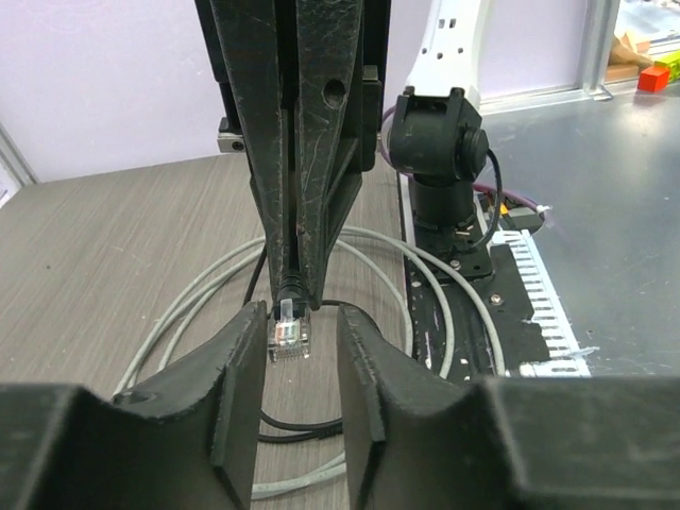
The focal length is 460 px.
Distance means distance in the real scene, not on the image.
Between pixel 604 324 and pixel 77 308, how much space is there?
1.811 feet

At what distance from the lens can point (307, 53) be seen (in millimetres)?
156

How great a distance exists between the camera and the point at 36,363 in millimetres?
469

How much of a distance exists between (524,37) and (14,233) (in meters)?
0.846

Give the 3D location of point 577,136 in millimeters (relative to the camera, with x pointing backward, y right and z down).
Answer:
(-627, 312, -156)

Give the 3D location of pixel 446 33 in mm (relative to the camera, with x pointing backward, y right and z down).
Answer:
(-425, 96, -202)

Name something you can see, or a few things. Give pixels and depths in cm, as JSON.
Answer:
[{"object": "plug", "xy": [288, 333], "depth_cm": 12.8}]

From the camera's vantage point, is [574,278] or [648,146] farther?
[648,146]

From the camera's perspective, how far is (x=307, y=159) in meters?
0.166

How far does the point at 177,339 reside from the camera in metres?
0.462

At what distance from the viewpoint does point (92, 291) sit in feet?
1.803

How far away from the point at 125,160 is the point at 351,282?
0.573 m

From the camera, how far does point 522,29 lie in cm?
68.7

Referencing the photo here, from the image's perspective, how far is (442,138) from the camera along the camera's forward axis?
1.370 ft

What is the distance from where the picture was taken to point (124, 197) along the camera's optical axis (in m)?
0.727

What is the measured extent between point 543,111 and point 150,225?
600 mm

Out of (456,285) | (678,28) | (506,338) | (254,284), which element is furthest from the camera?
(678,28)

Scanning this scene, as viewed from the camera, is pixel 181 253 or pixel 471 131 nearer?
pixel 471 131
